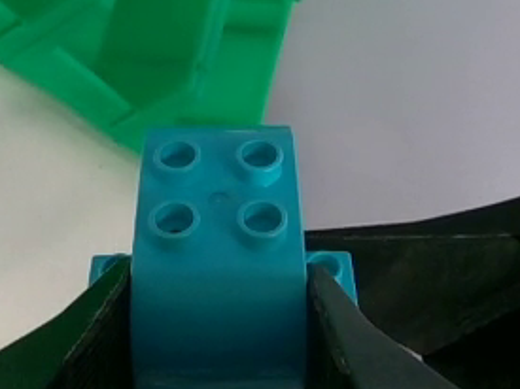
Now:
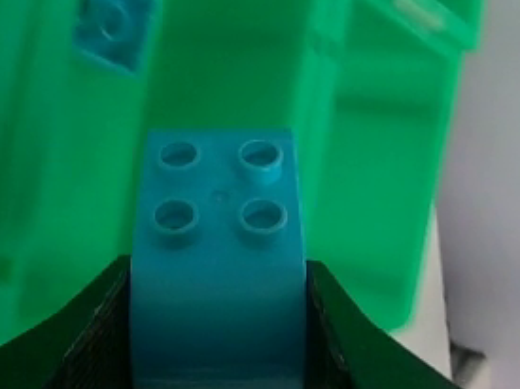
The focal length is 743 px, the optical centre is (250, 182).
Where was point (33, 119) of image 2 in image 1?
out of view
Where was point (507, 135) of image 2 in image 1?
[307, 97]
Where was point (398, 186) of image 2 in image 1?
[251, 72]
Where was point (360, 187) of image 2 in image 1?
[227, 74]
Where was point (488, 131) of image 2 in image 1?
[295, 94]
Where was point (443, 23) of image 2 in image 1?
out of view
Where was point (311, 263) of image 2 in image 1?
on the gripper
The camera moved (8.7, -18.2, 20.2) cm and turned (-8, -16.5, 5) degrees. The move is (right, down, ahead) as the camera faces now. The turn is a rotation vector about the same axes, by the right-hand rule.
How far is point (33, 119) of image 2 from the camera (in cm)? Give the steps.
Same point in image 1: out of view, so can't triangulate
Estimated depth ≈ 17.7 cm
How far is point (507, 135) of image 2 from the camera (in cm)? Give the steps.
Same point in image 1: (307, 97)
Lens distortion: small
With the camera's turn undone = (307, 97) rotated by (8, 16.5, -5) degrees = (525, -36)
Parallax in y = -36 − 135 = -171 px
Pixels from centre = -36 − 182 = -218 px
Depth = (focal length × move down − pixels from centre × move ahead) ÷ parallax = (743 × (-18.2) − (-218) × 20.2) ÷ (-171) = (-13522.6 − (-4403.6)) ÷ (-171) = -9119 ÷ (-171) = 53.3 cm
